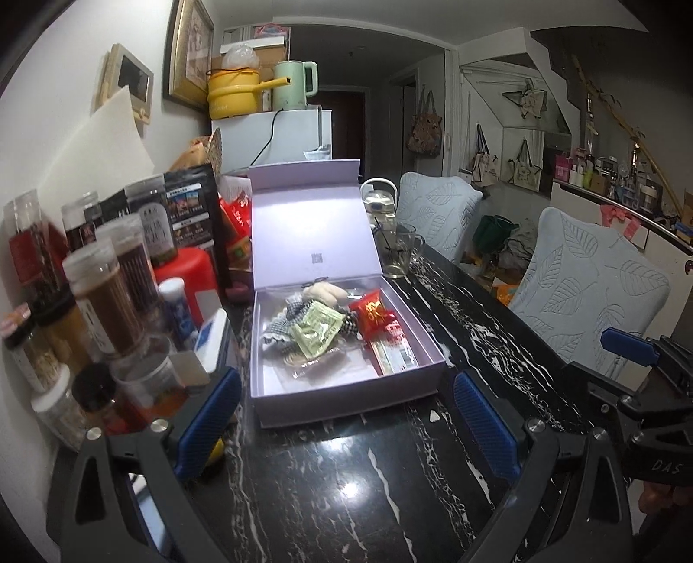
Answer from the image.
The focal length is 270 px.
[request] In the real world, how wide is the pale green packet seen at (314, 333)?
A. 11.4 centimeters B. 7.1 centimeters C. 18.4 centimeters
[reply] B
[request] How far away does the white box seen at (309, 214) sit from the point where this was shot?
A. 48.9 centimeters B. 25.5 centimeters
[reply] A
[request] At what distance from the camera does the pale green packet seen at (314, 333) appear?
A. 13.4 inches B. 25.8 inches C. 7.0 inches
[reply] A
